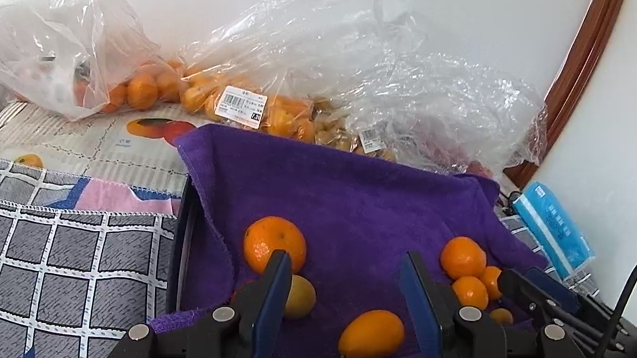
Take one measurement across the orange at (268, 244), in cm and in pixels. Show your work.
Physical span: about 3.9 cm
Opposite edges: (243, 244), (306, 244)
Span in pixels = 306 - 243 = 63 px
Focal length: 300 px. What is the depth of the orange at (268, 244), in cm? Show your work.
Depth = focal length * physical span / span in pixels = 300 * 3.9 / 63 = 18.6 cm
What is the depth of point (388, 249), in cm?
25.4
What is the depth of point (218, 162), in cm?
22.4
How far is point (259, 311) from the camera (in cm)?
7.6
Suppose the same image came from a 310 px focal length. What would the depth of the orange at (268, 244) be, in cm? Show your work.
Depth = focal length * physical span / span in pixels = 310 * 3.9 / 63 = 19.2 cm
